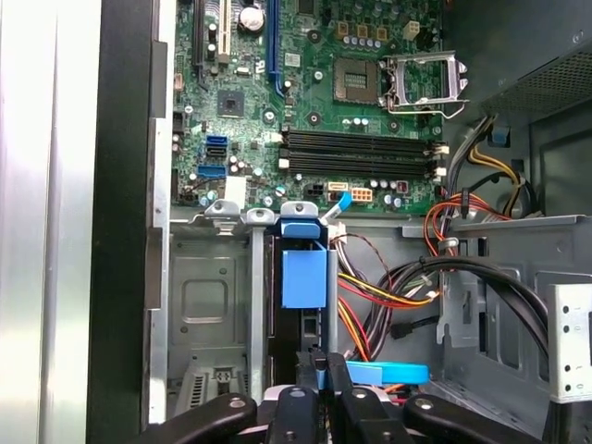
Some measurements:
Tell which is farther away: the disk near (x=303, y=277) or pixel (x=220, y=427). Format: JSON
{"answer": "disk near (x=303, y=277)"}
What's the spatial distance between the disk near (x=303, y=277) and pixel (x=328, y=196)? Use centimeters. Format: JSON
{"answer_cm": 15.4}
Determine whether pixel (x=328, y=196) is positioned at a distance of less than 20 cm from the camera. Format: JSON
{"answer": false}
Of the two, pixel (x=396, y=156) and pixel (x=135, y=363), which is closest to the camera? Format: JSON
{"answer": "pixel (x=135, y=363)"}
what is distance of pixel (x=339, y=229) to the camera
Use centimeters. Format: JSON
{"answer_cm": 31.3}
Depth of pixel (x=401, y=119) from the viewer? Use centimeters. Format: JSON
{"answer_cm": 33.2}
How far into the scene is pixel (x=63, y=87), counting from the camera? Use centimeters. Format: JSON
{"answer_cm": 29.4}
